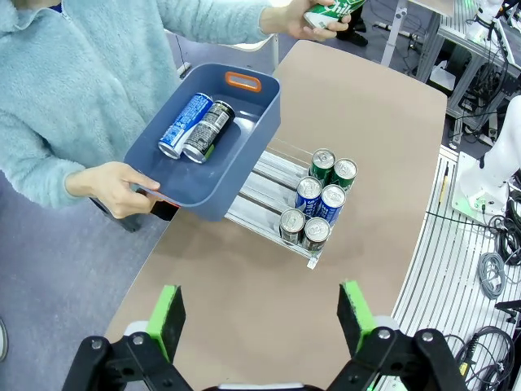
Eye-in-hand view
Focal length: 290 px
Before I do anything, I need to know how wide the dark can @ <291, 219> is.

4.7 cm

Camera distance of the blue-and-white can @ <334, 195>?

58.5 cm

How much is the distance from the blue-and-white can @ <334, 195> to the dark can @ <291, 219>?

10.0 cm

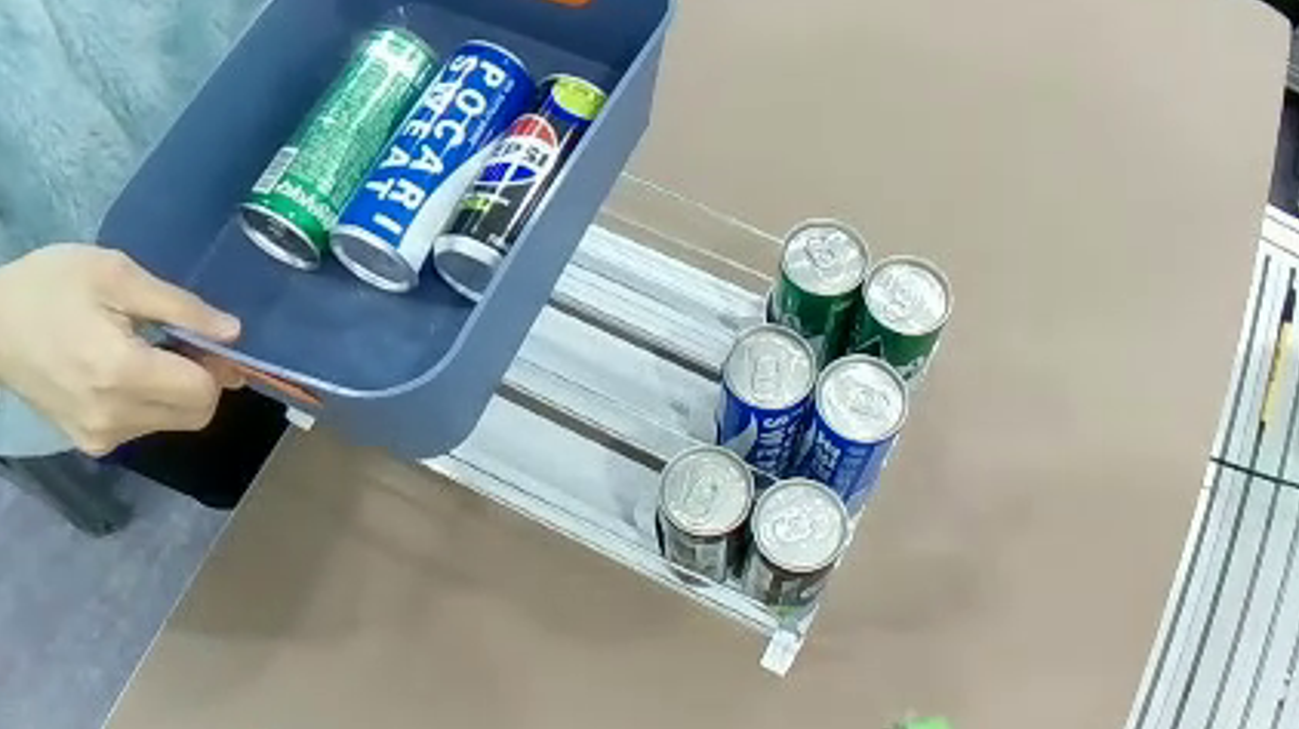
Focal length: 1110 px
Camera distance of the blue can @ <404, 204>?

56.2 cm

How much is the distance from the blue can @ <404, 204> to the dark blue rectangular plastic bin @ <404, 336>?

7.1 cm

